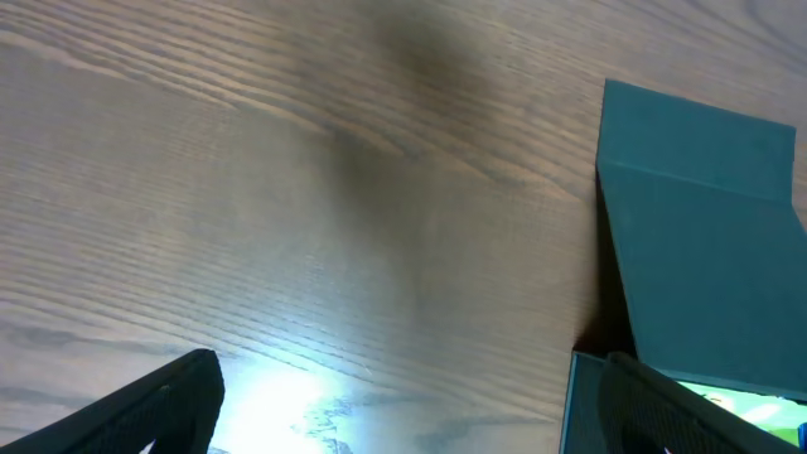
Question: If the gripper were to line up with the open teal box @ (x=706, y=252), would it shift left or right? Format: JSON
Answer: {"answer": "right"}

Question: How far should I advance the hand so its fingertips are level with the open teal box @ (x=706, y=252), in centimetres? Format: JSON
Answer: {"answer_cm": 21.8}

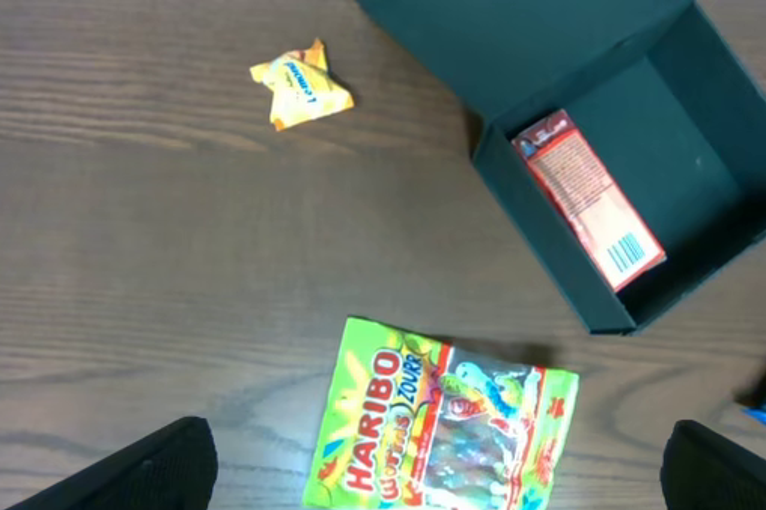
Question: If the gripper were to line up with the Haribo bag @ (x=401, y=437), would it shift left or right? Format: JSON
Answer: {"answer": "left"}

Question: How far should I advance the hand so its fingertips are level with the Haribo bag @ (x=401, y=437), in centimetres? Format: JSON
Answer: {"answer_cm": 20.2}

